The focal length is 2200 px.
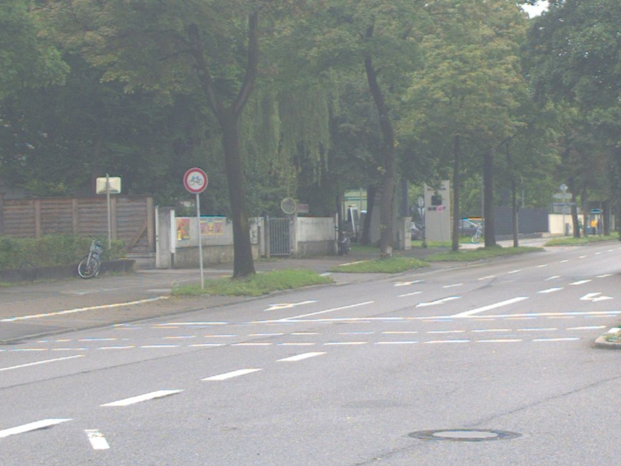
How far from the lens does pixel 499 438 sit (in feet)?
49.4

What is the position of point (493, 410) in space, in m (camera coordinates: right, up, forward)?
(1.43, -1.38, 17.15)

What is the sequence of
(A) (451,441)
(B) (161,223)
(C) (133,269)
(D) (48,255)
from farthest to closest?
1. (B) (161,223)
2. (C) (133,269)
3. (D) (48,255)
4. (A) (451,441)

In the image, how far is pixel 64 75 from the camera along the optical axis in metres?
61.6

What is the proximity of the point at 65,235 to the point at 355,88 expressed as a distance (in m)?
22.7

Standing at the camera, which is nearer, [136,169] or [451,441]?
[451,441]

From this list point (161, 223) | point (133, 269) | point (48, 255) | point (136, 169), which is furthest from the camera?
point (136, 169)

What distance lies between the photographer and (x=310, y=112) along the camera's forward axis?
252 feet

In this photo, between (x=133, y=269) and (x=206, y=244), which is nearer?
(x=133, y=269)

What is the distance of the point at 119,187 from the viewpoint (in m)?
64.5

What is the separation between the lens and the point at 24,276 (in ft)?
178

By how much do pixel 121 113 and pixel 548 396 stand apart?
52.3m

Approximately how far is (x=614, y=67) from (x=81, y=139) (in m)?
18.2

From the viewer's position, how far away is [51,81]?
60.9 m

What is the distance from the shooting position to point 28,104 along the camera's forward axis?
71397 mm

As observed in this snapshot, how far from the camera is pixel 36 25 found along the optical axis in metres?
60.0

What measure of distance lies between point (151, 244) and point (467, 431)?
5460cm

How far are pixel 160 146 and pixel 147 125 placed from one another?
0.78 metres

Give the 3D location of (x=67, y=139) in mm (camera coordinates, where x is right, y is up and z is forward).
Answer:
(-7749, 2959, 70100)

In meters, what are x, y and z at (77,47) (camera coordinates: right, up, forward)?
(-6.47, 5.11, 61.20)

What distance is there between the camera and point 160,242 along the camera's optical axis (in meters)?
70.0

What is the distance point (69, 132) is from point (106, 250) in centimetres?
854

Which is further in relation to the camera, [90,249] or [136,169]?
[136,169]
